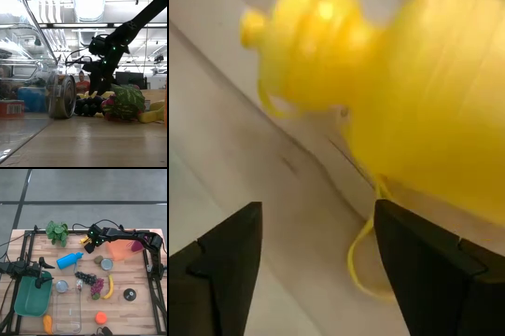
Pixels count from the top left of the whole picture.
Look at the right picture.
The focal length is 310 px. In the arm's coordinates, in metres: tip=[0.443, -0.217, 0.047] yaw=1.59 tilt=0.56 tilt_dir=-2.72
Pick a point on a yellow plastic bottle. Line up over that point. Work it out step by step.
Yellow plastic bottle: pixel (466, 111)
Spot straight below the gripper: (340, 215)
Gap right in the picture ≈ 0.045 m
Gap up in the picture ≈ 0.031 m
Picture right, in the arm's axes = (cos(yaw), sin(yaw)) = (cos(1.59), sin(1.59)) = (-0.019, 1.000)
Picture up, in the arm's axes = (-sin(yaw), cos(yaw)) = (-1.000, -0.019)
Move = gap right * picture right + gap up * picture up = 0.045 * (-0.019, 1.000) + 0.031 * (-1.000, -0.019) = (-0.032, 0.044) m
Goal = tip + move = (0.443, -0.217) + (-0.032, 0.044) = (0.411, -0.173) m
Length of the move = sqrt((-0.032)^2 + 0.044^2) = 0.054 m
Already lined up (within 0.02 m)? 0.054 >= 0.02, so no
